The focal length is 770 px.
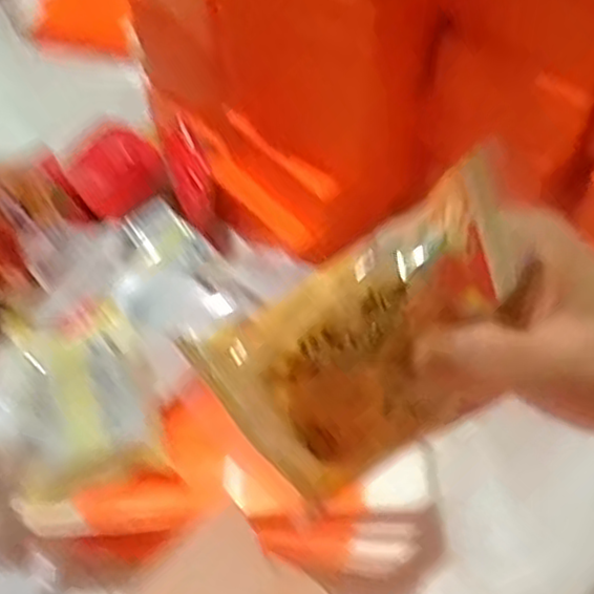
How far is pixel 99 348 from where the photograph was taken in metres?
0.48

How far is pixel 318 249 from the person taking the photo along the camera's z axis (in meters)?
0.63

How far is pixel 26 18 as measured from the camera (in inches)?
34.33

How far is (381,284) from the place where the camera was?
0.23 metres

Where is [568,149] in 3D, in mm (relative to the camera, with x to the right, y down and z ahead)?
(190, -101, 539)

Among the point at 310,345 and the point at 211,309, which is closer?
the point at 310,345

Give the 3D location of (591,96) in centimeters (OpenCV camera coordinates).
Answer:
(19.2, -12.9, 50.6)

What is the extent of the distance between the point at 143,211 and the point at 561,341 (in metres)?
0.46

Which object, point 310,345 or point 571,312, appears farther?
point 571,312

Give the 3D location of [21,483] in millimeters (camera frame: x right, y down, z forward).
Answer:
(-164, 112, 458)

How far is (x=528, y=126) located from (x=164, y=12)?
30.4 centimetres

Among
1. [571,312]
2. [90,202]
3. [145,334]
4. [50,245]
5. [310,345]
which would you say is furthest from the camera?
[90,202]

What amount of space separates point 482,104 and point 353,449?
385mm

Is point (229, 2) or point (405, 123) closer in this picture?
point (229, 2)

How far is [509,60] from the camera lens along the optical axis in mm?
529

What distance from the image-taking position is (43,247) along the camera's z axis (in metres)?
0.57

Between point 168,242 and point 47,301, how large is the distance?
11.2 centimetres

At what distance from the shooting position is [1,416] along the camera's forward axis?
0.46m

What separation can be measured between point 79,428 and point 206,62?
0.32m

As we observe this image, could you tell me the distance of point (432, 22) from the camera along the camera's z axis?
553mm

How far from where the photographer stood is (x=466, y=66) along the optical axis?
557 mm

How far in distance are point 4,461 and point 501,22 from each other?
416 mm

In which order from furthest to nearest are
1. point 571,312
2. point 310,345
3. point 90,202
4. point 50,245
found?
point 90,202 → point 50,245 → point 571,312 → point 310,345
